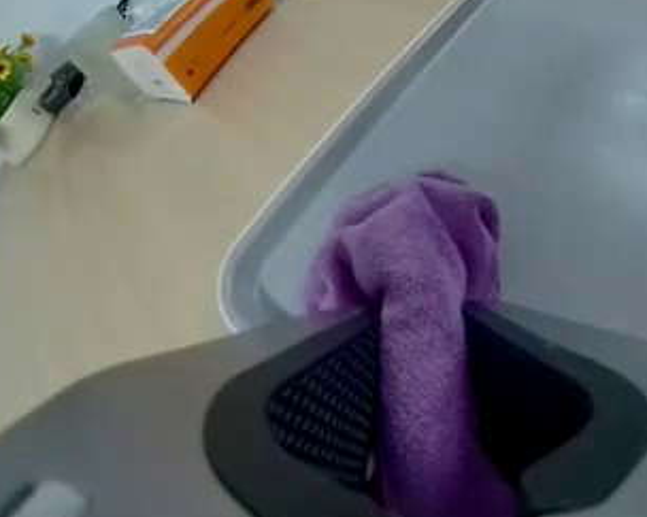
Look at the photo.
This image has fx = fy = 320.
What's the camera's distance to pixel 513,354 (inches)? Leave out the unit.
2.7

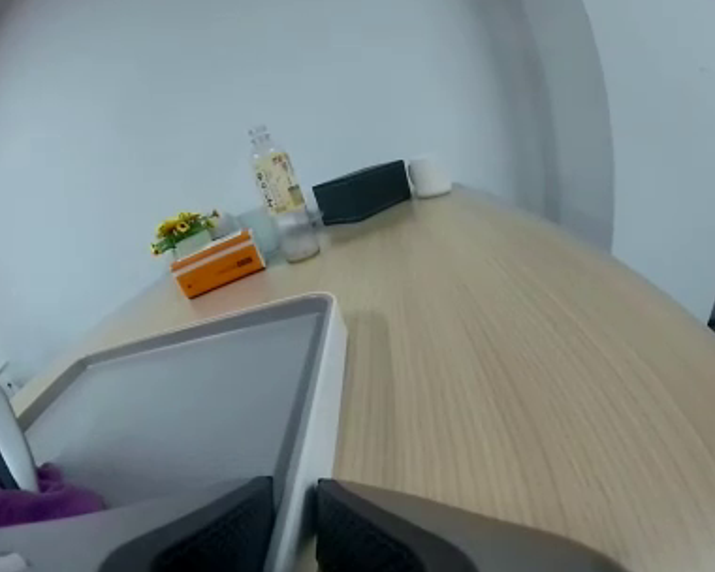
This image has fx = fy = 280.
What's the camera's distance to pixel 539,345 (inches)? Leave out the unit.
6.4

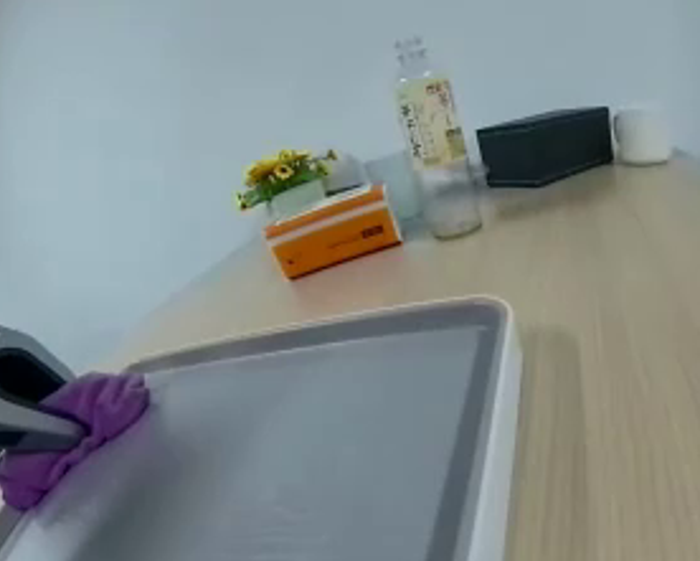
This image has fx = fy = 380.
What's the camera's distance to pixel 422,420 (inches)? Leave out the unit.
6.5

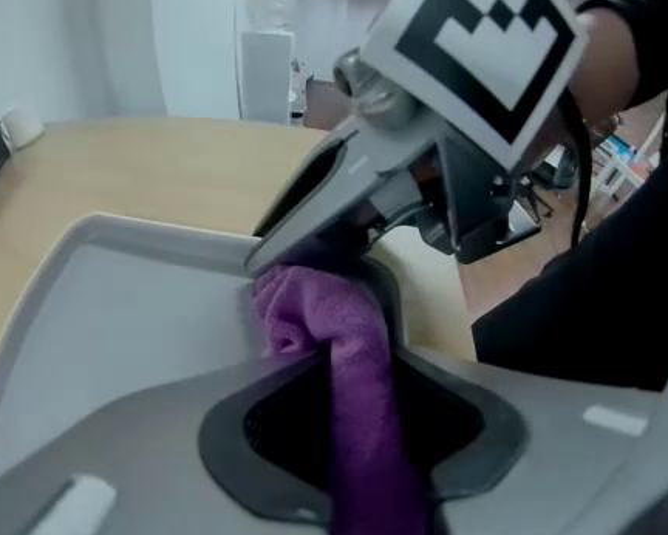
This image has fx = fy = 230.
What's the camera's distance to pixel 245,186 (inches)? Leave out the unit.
8.8

